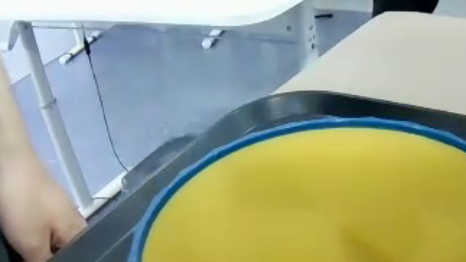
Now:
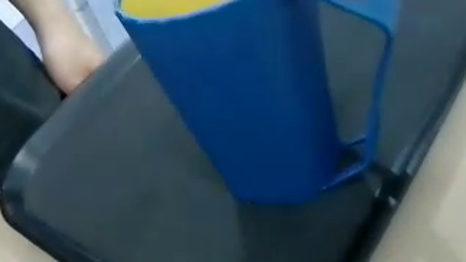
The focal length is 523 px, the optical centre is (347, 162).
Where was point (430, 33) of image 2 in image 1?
out of view
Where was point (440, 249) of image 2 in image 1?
out of view
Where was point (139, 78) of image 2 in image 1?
out of view
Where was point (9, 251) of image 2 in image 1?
out of view
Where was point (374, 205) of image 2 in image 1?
out of view
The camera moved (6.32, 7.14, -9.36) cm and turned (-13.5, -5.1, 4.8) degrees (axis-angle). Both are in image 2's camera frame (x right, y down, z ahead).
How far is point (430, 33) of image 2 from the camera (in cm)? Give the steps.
Same point in image 1: out of view, so can't triangulate
Depth by eye ≈ 32.8 cm
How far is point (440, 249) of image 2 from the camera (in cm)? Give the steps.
Same point in image 1: out of view, so can't triangulate
Depth by eye ≈ 22.7 cm
